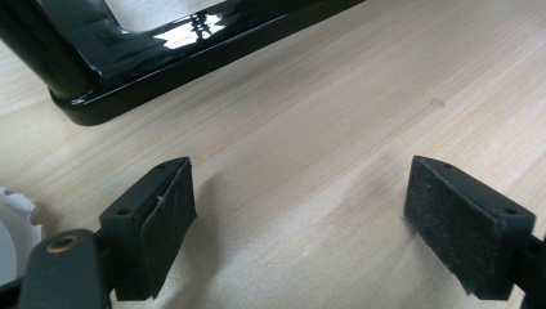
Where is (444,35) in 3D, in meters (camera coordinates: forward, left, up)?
(0.149, -0.092, 0.064)

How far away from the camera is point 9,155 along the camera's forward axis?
0.374 feet

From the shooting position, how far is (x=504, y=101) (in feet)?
0.42

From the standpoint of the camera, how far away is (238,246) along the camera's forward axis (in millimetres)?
98

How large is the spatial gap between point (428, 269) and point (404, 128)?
0.189 ft

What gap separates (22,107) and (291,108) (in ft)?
0.40

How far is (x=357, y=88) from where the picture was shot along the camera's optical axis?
13.2cm

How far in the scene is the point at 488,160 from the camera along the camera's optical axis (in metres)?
0.11

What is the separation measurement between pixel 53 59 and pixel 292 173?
3.72 inches

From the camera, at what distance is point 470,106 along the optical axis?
12.7 cm

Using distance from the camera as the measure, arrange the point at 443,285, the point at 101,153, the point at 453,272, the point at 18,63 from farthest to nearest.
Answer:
the point at 18,63 → the point at 101,153 → the point at 443,285 → the point at 453,272

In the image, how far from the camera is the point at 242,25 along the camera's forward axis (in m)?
0.14

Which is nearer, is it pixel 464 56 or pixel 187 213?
pixel 187 213

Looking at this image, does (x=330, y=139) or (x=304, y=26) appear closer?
(x=330, y=139)

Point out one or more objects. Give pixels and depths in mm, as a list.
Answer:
- shoe rack [160,58]: 124 mm

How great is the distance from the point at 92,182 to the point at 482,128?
164 millimetres

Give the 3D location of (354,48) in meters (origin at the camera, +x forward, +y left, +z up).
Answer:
(0.144, -0.042, 0.055)

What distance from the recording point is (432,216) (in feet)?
0.26
